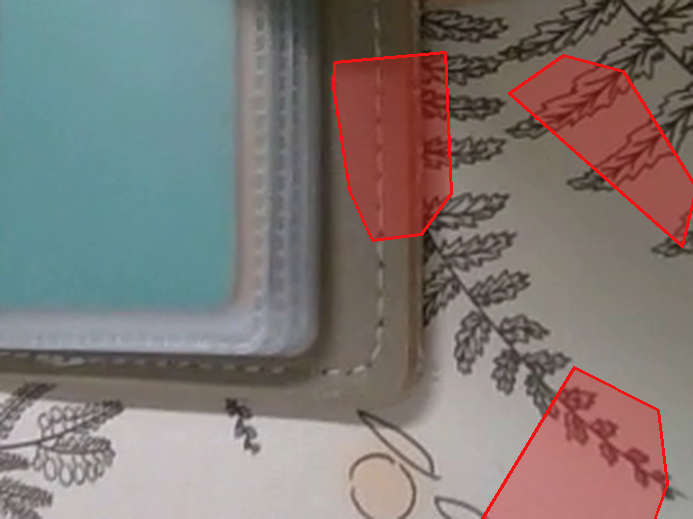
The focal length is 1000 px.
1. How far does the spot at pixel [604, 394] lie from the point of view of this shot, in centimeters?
9.6 cm
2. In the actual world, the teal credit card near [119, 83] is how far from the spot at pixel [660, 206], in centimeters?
6.0 cm
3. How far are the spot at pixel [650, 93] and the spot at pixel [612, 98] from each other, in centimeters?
0.3 cm
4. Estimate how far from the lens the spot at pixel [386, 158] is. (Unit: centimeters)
10.3 cm
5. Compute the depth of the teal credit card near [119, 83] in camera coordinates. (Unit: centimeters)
11.3 cm
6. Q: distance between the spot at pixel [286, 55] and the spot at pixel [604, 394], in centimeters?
4.6 cm
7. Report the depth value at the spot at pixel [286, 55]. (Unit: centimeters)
10.4 cm
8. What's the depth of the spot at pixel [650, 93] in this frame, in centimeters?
9.5 cm
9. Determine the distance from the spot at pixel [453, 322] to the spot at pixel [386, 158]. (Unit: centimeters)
1.8 cm
